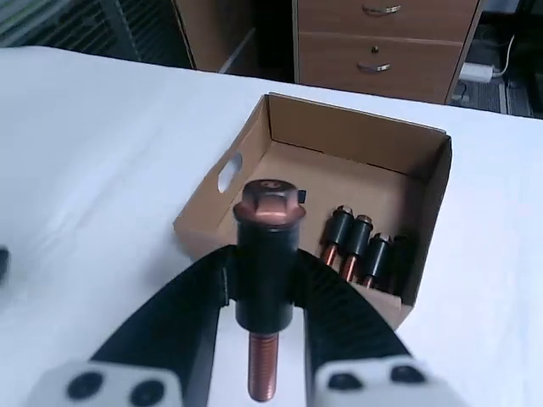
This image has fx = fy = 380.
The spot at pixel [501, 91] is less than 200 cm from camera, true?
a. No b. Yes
b.
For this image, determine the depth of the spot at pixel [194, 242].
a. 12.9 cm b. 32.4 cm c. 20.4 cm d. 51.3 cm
b.
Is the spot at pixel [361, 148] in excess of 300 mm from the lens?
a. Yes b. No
a.
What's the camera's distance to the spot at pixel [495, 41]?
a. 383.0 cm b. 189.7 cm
b.
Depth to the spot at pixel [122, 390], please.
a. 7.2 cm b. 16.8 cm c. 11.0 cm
a.
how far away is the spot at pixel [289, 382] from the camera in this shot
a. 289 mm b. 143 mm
a.
